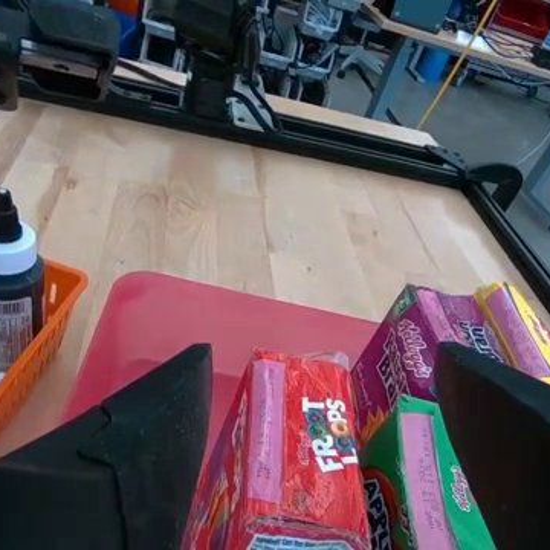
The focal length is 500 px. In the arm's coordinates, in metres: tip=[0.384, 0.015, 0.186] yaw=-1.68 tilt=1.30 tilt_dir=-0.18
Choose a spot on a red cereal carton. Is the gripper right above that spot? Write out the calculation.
Red cereal carton: pixel (280, 483)
Going straight down, the gripper lands at: (254, 513)
Error right in the picture ≈ 0.008 m
Error up in the picture ≈ 0.010 m
Picture right, in the arm's axes = (cos(yaw), sin(yaw)) = (cos(-1.68), sin(-1.68)) = (-0.109, -0.994)
Picture up, in the arm's axes = (-sin(yaw), cos(yaw)) = (0.994, -0.109)
Move = error right * picture right + error up * picture up = 0.008 * (-0.109, -0.994) + 0.010 * (0.994, -0.109) = (0.009, -0.009) m
Target = tip + move = (0.384, 0.015) + (0.009, -0.009) = (0.393, 0.006) m
Distance to move = sqrt(0.009^2 + (-0.009)^2) = 0.013 m
Lined up (within 0.02 m)? 0.013 < 0.02, so yes
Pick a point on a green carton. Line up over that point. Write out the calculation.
Green carton: pixel (422, 509)
Going straight down, the gripper lands at: (254, 513)
Error right in the picture ≈ 0.058 m
Error up in the picture ≈ 0.010 m
Picture right, in the arm's axes = (cos(yaw), sin(yaw)) = (cos(-1.68), sin(-1.68)) = (-0.109, -0.994)
Picture up, in the arm's axes = (-sin(yaw), cos(yaw)) = (0.994, -0.109)
Move = error right * picture right + error up * picture up = 0.058 * (-0.109, -0.994) + 0.010 * (0.994, -0.109) = (0.004, -0.059) m
Target = tip + move = (0.384, 0.015) + (0.004, -0.059) = (0.388, -0.044) m
Distance to move = sqrt(0.004^2 + (-0.059)^2) = 0.059 m
Lined up to begin with (within 0.02 m)? 0.059 >= 0.02, so no
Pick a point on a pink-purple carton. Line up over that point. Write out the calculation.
Pink-purple carton: pixel (433, 318)
Going straight down, the gripper lands at: (254, 513)
Error right in the picture ≈ 0.085 m
Error up in the picture ≈ 0.106 m
Picture right, in the arm's axes = (cos(yaw), sin(yaw)) = (cos(-1.68), sin(-1.68)) = (-0.109, -0.994)
Picture up, in the arm's axes = (-sin(yaw), cos(yaw)) = (0.994, -0.109)
Move = error right * picture right + error up * picture up = 0.085 * (-0.109, -0.994) + 0.106 * (0.994, -0.109) = (0.096, -0.096) m
Target = tip + move = (0.384, 0.015) + (0.096, -0.096) = (0.480, -0.081) m
Distance to move = sqrt(0.096^2 + (-0.096)^2) = 0.136 m
Lined up to begin with (within 0.02 m)? 0.136 >= 0.02, so no
